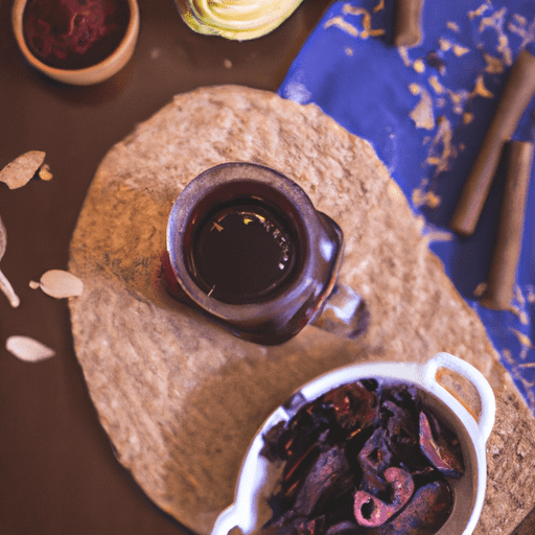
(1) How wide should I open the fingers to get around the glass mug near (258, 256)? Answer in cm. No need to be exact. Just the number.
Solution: 8
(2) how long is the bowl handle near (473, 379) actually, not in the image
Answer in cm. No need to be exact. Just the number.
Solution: 5
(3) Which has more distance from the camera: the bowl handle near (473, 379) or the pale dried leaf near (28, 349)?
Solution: pale dried leaf
